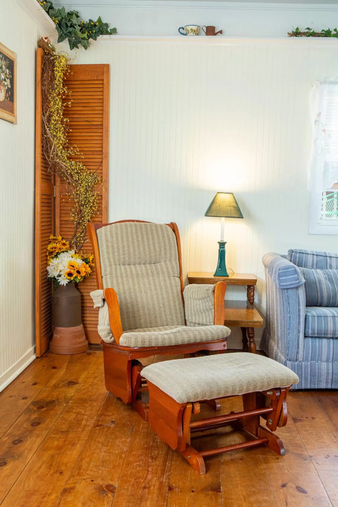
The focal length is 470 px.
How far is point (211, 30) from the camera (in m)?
3.555
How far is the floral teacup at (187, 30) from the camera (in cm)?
355.3
